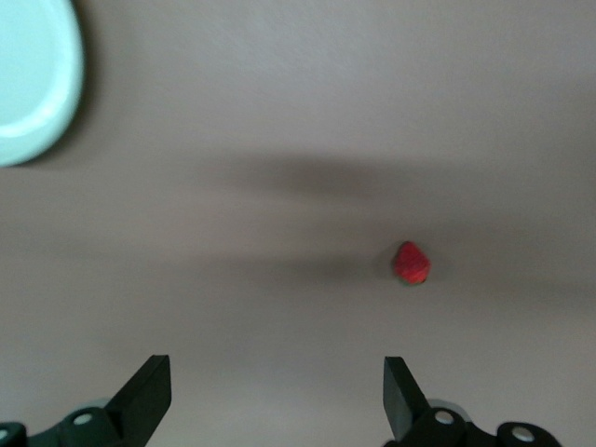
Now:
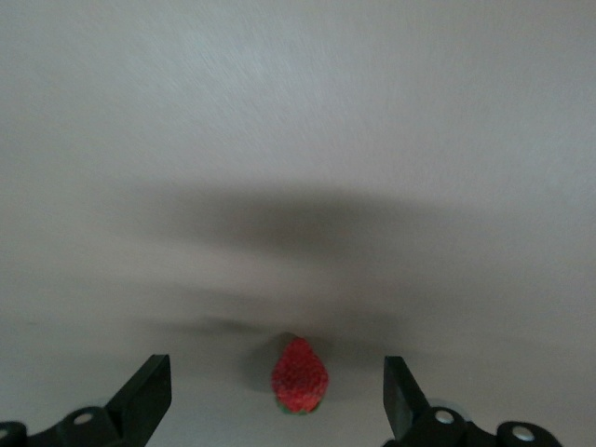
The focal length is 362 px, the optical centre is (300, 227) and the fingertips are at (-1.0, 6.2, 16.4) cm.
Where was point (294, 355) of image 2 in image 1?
[409, 251]
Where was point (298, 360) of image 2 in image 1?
[412, 253]
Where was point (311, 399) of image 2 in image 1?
[423, 274]
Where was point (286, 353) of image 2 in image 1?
[402, 251]
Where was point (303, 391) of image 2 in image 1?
[418, 270]
